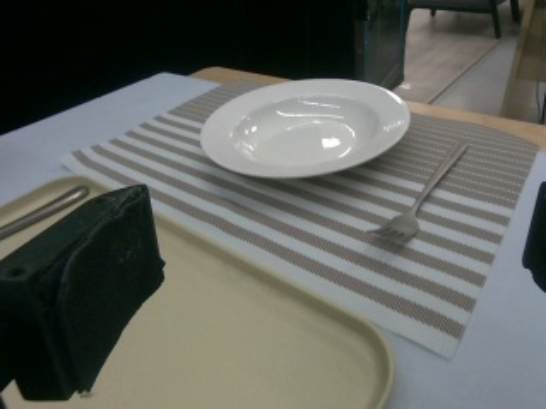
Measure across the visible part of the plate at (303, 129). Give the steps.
Actual size ≈ 20.7 cm
Edge pixels: (200, 138), (410, 118)
Size in pixels = sqrt((410 - 200)^2 + (138 - 118)^2) = 211 px
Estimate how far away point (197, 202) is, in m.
0.34
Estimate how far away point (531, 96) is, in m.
1.62
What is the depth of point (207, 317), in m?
0.24
